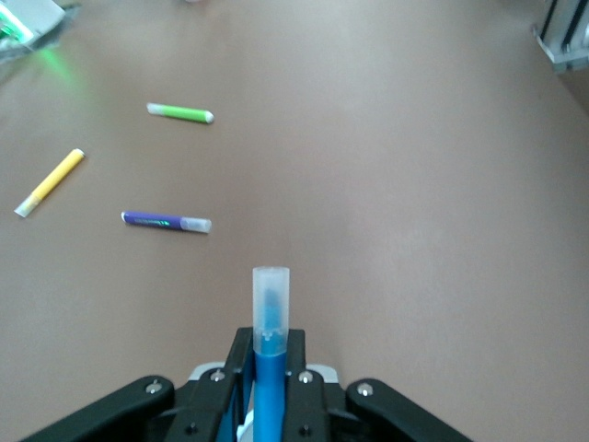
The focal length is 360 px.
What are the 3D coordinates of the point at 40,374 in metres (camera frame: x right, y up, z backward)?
(-0.283, -0.167, -0.388)

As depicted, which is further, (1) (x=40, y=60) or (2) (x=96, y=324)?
(1) (x=40, y=60)

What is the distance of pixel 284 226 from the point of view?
407 mm

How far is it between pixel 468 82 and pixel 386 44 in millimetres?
145

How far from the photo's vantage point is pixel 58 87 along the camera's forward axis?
2.372 feet

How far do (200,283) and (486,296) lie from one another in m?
0.289

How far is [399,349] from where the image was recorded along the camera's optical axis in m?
0.311

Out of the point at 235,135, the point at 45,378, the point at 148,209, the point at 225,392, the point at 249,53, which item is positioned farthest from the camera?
the point at 249,53

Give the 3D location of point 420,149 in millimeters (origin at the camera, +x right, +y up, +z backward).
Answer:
(144, 85, -415)

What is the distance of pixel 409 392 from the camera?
0.958 feet

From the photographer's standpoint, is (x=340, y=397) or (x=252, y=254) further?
(x=252, y=254)

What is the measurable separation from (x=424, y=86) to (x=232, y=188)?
11.23 inches

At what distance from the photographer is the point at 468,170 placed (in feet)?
1.262

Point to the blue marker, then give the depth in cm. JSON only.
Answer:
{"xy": [270, 369], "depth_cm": 14.5}

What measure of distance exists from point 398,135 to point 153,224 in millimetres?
327

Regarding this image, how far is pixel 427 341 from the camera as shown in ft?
1.013

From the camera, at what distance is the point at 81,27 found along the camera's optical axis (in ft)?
2.794

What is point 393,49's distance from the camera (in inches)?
20.47
